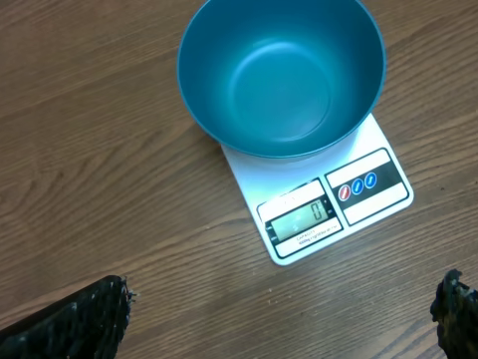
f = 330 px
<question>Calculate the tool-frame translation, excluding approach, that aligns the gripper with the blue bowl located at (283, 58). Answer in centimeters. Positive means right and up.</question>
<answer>[-0.3, 3.9]</answer>
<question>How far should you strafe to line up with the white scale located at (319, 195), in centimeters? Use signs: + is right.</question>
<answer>3.2</answer>
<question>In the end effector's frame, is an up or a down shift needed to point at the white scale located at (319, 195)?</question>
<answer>down</answer>
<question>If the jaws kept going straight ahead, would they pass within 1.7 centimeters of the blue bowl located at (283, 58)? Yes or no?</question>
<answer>no</answer>
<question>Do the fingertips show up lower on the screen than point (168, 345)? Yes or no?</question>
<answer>no</answer>
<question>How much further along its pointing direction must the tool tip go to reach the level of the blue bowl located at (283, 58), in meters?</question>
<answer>0.276</answer>
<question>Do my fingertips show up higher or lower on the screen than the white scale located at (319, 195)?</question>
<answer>lower</answer>
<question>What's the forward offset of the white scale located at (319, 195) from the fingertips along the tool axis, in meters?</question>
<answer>0.204</answer>
